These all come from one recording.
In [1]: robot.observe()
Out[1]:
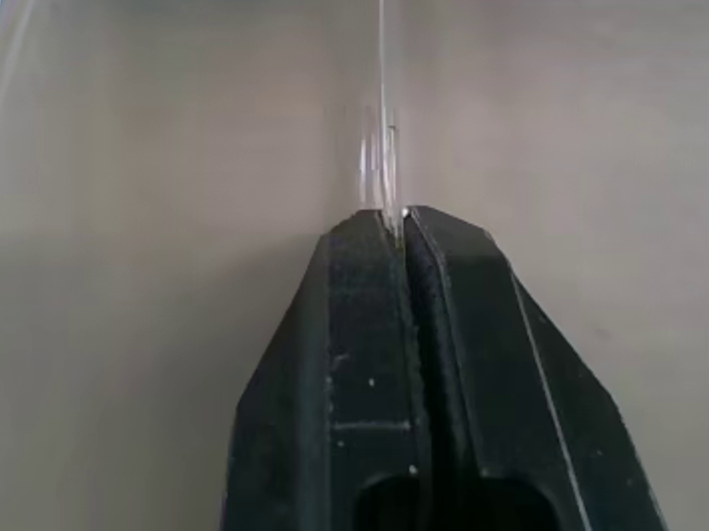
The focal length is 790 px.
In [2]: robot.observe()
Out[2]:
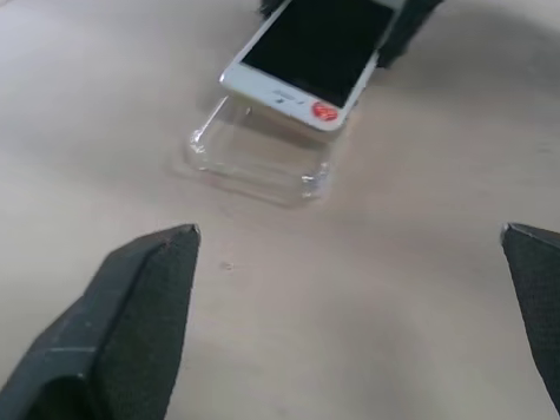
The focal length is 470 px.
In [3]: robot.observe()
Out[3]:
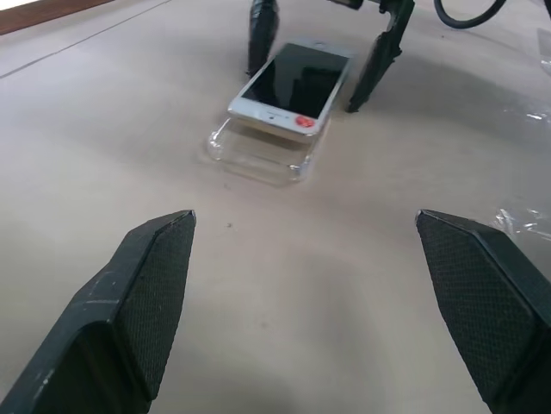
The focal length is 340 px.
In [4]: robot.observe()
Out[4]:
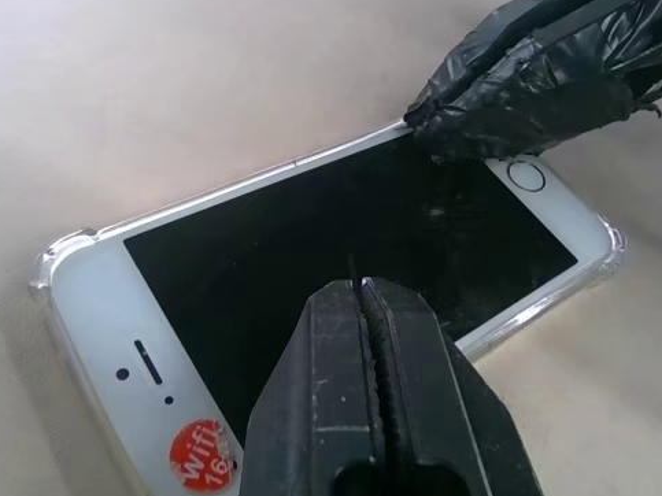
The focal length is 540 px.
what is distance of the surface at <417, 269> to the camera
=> About 12.0 cm
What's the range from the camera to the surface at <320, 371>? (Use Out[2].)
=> About 12.5 cm
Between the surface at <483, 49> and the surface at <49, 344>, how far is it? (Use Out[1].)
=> About 7.7 cm
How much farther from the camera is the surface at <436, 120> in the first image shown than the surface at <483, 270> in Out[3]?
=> 4.7 cm
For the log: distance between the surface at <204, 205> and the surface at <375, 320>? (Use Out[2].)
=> About 7.0 cm
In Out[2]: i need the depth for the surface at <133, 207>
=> About 16.0 cm
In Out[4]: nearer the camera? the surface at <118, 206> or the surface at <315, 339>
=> The surface at <315, 339>
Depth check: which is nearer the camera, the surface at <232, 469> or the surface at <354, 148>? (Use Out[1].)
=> The surface at <232, 469>
